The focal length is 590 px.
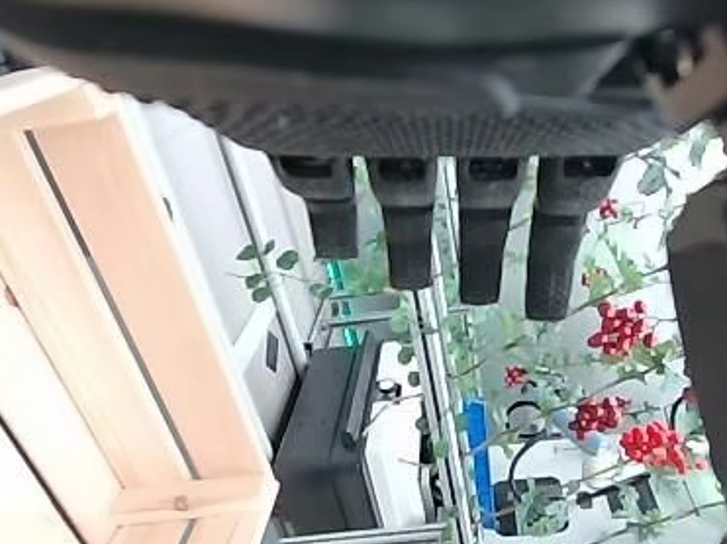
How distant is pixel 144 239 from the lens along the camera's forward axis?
411 mm

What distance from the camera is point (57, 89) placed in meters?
0.368

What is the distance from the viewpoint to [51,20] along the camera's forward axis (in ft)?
0.182

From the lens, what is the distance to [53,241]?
413 millimetres

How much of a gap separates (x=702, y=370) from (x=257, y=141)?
2.50 inches

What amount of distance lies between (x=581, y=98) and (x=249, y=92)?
33 mm

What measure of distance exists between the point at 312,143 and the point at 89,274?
383 millimetres

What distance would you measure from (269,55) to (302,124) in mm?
17

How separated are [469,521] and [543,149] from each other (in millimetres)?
998

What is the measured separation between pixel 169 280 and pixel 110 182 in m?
0.069

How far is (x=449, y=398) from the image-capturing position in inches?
35.53

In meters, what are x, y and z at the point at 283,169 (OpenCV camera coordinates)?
(-0.015, -0.019, 0.121)

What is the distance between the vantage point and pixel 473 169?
0.435 feet

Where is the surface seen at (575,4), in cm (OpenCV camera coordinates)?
(1.6, -2.1, 4.8)

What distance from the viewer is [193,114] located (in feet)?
0.226

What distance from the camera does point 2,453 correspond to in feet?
1.349

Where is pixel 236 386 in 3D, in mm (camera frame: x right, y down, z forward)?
(-95, 87, 460)

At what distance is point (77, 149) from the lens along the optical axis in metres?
0.388
